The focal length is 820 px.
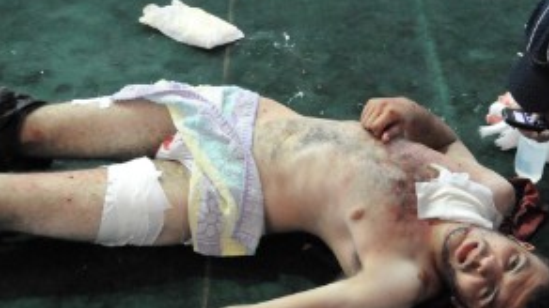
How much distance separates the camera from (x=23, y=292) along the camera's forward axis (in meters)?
2.28

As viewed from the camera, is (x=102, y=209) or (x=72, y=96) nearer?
(x=102, y=209)

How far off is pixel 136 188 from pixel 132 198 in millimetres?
28

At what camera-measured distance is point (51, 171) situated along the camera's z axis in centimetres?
244

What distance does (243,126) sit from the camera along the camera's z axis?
2.37m

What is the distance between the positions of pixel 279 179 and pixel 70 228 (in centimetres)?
60

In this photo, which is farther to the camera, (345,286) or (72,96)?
(72,96)

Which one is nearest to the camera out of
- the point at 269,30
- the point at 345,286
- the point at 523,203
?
the point at 345,286

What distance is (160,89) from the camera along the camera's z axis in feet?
7.99

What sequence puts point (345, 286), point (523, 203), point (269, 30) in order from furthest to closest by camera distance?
point (269, 30) → point (523, 203) → point (345, 286)

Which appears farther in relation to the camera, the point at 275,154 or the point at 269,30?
the point at 269,30

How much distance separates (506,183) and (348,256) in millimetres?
534

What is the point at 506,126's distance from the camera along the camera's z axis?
2.89 m

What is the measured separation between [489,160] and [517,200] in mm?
267

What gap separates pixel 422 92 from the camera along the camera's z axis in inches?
123

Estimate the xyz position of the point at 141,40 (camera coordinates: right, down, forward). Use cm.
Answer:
(-52, -44, 326)

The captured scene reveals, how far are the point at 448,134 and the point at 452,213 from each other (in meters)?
0.36

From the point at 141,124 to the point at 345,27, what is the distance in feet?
4.19

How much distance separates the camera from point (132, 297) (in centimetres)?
230

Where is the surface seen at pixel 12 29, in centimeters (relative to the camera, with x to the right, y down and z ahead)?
(-104, -49, 329)

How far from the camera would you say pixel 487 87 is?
3158mm

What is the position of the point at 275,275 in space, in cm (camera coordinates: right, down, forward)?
(0, 36, 239)

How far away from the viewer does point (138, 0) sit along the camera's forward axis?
3.49m
